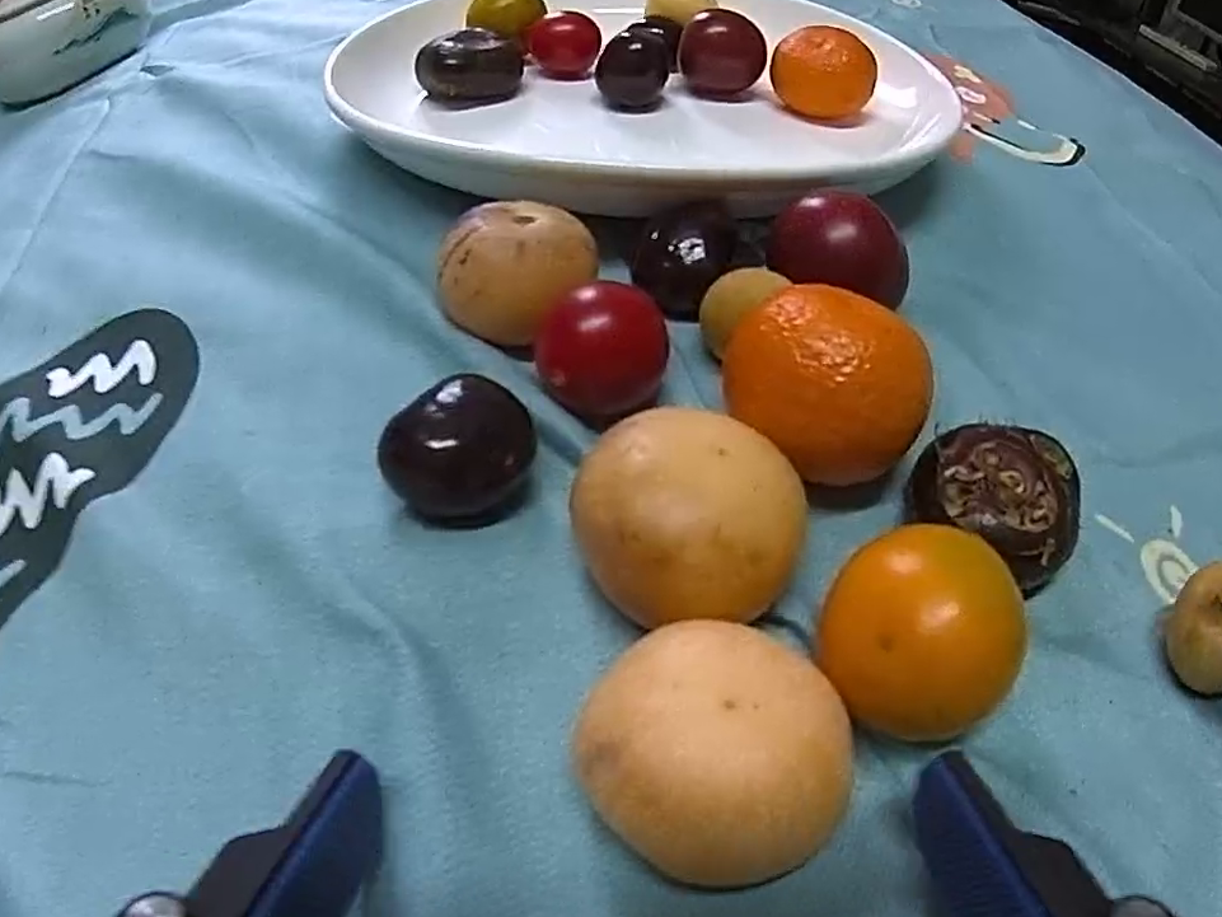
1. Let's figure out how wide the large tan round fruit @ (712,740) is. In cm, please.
About 4.3 cm, judging by the image.
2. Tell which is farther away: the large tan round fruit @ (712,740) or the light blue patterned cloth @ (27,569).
It's the light blue patterned cloth.
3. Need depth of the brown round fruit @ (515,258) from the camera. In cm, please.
That's 17.7 cm.
